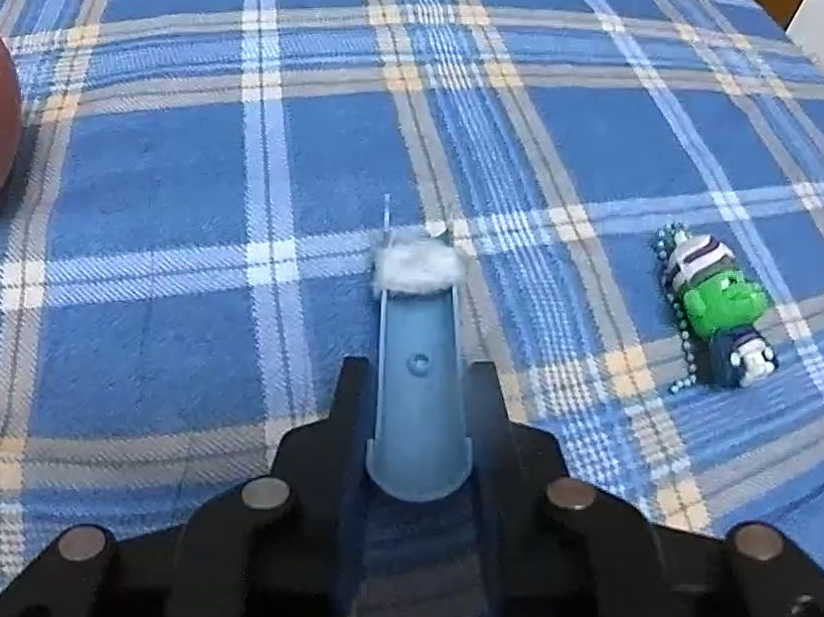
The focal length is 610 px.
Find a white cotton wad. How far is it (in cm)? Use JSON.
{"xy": [420, 265], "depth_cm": 13.4}
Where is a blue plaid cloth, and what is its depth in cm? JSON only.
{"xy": [570, 126], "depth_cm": 20.1}
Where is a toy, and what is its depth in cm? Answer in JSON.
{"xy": [719, 306], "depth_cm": 14.4}
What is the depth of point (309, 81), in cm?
19.0
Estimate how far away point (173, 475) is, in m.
0.108
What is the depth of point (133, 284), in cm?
13.3
